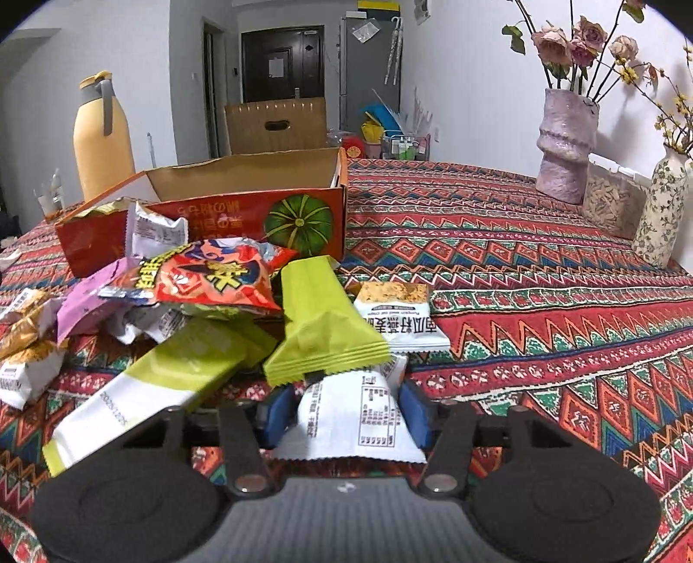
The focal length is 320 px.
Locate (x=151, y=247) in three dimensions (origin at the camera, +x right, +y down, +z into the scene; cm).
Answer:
(-17.3, -5.8, 24.3)

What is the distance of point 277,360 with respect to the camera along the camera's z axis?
0.434ft

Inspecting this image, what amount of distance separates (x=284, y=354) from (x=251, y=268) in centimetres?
7.0

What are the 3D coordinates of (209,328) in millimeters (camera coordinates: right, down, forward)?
(-81, 9, 177)

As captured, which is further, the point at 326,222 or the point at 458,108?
the point at 458,108

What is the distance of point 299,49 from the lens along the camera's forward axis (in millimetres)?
3437

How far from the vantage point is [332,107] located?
13.273 ft

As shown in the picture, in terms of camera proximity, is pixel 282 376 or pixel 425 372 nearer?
pixel 282 376

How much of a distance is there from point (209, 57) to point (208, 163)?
3.712 metres

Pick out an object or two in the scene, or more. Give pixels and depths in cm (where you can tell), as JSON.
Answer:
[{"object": "floral vase", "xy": [661, 208]}, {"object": "red chip bag", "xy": [208, 277], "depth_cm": 16.0}, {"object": "white snack packet", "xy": [351, 416], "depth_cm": 11.5}, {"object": "seed container", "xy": [611, 204], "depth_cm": 38.6}, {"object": "pink vase", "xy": [565, 143], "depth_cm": 46.5}]

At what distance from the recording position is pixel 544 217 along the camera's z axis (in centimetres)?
43.0

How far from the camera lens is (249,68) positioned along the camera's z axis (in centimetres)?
353.5

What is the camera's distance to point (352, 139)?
1.825 meters

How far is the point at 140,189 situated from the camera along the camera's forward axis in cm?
40.4

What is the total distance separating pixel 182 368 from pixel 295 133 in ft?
3.906

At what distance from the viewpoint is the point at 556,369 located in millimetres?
181

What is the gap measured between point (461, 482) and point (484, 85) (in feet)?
4.928

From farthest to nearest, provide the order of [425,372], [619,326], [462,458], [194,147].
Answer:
1. [194,147]
2. [619,326]
3. [425,372]
4. [462,458]
